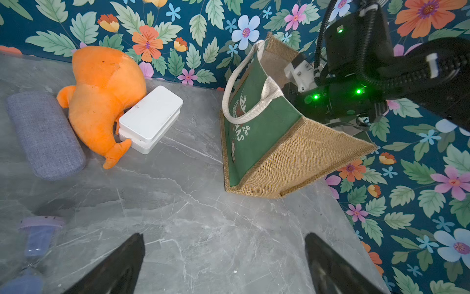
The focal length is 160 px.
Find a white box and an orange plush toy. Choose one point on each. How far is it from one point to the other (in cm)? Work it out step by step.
White box: at (149, 120), depth: about 32.4 cm
Orange plush toy: at (101, 96), depth: about 28.9 cm
Difference across the image: about 7.6 cm
Depth difference = 32.4 - 28.9 = 3.5 cm
Straight-line distance = sqrt(difference across the image^2 + depth difference^2) = sqrt(7.6^2 + 3.5^2) = 8.4 cm
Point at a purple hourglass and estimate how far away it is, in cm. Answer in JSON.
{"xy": [38, 234], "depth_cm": 20.4}
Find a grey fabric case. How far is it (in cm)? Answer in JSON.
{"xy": [43, 131], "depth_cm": 24.7}
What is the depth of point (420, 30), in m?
0.43
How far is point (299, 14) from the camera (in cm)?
45.7
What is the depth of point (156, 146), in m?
0.36
